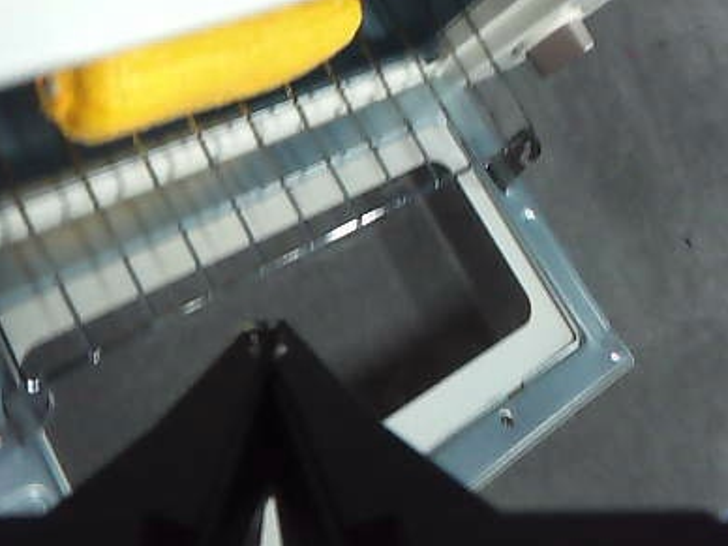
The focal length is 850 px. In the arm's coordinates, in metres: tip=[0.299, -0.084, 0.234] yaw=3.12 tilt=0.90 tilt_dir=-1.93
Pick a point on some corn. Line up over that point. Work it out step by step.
Corn: pixel (117, 94)
Spot straight below the gripper: (30, 526)
Gap right in the image ≈ -0.007 m (measured parallel to the ground, though from here the point appears right of the landing spot)
Gap up in the image ≈ 0.109 m
Image right, in the arm's axes = (cos(yaw), sin(yaw)) = (cos(3.12), sin(3.12)) = (-1.000, 0.022)
Image up, in the arm's axes = (-sin(yaw), cos(yaw)) = (-0.022, -1.000)
Move = gap right * image right + gap up * image up = -0.007 * (-1.000, 0.022) + 0.109 * (-0.022, -1.000) = (0.005, -0.109) m
Target = tip + move = (0.299, -0.084) + (0.005, -0.109) = (0.304, -0.193) m
Length of the move = sqrt(0.005^2 + (-0.109)^2) = 0.109 m
Lined up to begin with (within 0.02 m)? 0.109 >= 0.02, so no
